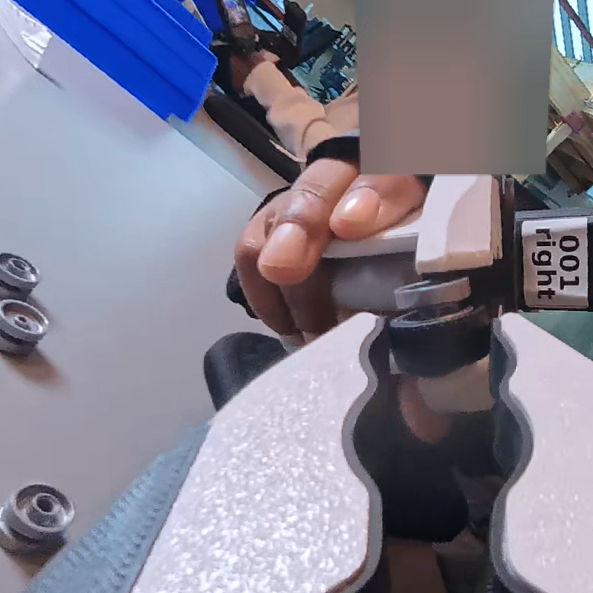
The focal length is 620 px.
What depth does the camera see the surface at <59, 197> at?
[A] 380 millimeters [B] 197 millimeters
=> A
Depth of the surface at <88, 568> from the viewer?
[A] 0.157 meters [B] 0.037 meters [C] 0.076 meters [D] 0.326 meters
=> C
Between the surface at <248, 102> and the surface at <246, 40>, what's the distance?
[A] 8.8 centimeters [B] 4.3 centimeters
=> A
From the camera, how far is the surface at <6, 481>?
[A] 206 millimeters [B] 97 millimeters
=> A
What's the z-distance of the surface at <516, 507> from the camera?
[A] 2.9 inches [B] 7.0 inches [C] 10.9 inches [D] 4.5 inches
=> A
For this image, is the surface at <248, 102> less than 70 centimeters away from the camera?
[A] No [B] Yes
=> A
